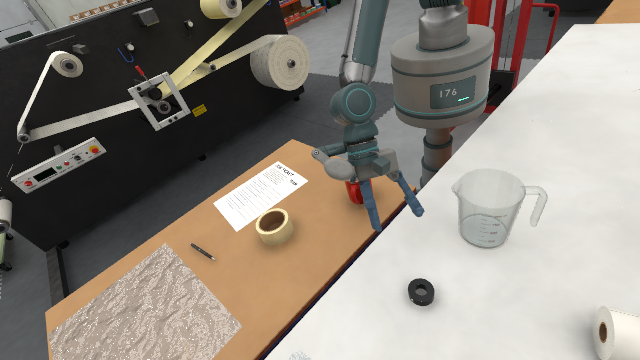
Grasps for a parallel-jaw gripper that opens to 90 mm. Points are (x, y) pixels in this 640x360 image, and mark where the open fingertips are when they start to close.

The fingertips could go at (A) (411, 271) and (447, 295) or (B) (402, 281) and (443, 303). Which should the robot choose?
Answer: B

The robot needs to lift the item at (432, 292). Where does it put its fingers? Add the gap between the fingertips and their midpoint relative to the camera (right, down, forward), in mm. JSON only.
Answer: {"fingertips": [[402, 292], [440, 295]], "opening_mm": 73, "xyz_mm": [210, 236, 598]}

